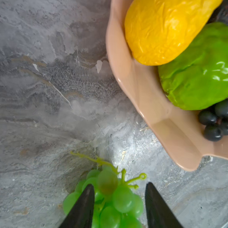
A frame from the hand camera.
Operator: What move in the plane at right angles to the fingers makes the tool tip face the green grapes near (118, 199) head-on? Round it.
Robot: right: 0 cm, down: 1 cm
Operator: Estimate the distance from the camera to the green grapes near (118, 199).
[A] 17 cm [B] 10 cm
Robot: B
